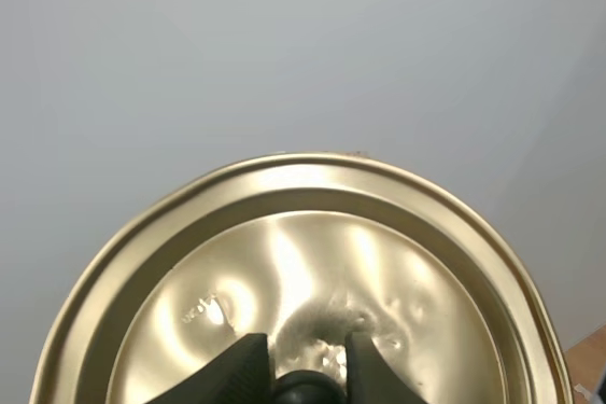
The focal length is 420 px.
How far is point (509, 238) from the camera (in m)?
0.536
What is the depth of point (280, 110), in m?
0.371
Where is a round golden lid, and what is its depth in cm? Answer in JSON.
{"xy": [414, 300], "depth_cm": 14.9}
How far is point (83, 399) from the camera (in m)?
0.133
